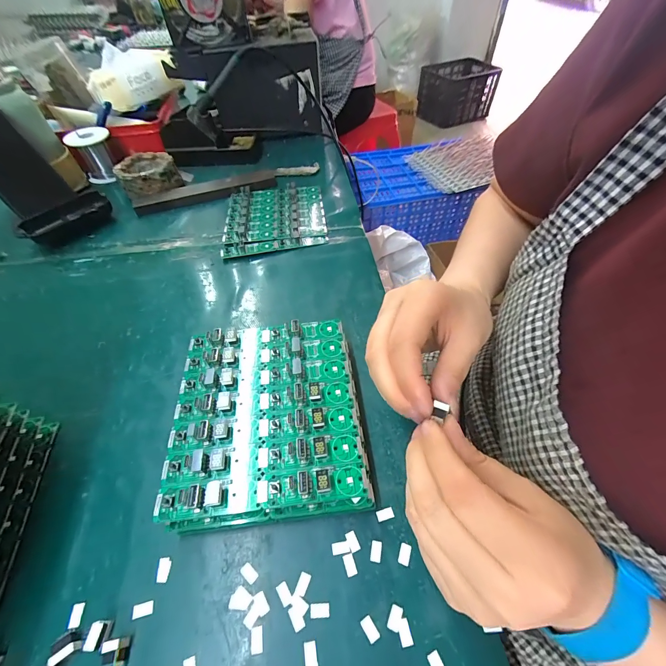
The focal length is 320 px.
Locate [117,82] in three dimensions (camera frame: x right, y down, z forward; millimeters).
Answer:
(-348, -404, 513)

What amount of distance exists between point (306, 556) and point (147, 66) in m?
0.753

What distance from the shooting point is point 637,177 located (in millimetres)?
161

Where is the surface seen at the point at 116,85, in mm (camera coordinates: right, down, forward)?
(-352, -401, 517)

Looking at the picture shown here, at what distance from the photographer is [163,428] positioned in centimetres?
26.7

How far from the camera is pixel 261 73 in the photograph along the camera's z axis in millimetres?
526

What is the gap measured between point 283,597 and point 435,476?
138 millimetres

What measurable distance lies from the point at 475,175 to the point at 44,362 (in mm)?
1227

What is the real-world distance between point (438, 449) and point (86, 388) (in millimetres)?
312

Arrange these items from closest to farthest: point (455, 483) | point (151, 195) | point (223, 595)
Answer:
point (455, 483) → point (223, 595) → point (151, 195)

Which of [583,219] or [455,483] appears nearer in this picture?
[455,483]

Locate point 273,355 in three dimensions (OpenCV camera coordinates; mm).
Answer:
(-51, 19, 275)

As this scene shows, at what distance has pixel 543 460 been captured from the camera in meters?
0.174

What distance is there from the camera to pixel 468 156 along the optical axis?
3.893 feet

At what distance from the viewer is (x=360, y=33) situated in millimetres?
1229

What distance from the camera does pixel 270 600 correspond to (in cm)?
19.8

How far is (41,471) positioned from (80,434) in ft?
0.111

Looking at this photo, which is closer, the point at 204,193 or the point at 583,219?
the point at 583,219

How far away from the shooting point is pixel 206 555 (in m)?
0.214

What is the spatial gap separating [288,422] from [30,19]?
6.539ft

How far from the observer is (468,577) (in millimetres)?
135

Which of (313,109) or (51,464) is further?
(313,109)

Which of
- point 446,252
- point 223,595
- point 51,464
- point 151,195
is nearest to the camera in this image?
point 223,595
